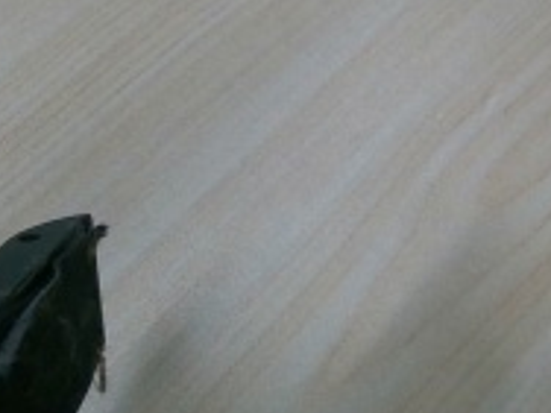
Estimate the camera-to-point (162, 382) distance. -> 4.7 inches
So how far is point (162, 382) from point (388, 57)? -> 3.4 inches
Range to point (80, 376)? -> 3.4 inches
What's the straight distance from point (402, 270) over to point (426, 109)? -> 1.5 inches
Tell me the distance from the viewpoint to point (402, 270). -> 4.9 inches
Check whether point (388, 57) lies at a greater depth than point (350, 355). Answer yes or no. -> yes
